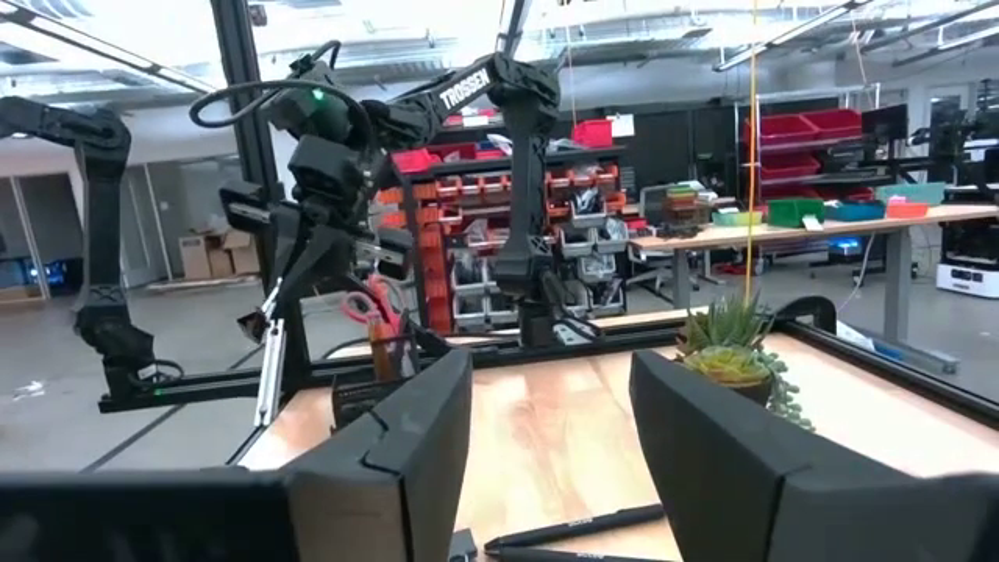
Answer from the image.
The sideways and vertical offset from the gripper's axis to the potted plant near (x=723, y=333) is 21.0 cm right and 16.8 cm down.
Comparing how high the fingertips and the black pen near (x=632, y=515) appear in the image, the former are higher.
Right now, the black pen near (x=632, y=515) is 32.2 cm from the gripper tips.
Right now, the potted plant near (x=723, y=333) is 45.0 cm from the gripper tips.
